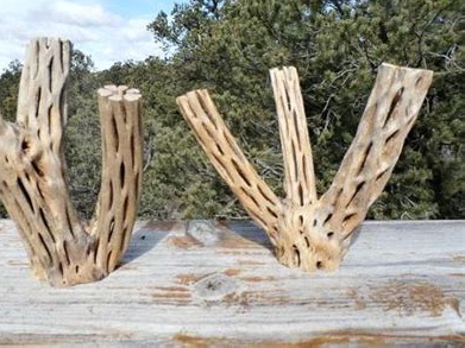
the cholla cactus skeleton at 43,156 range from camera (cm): 59.5
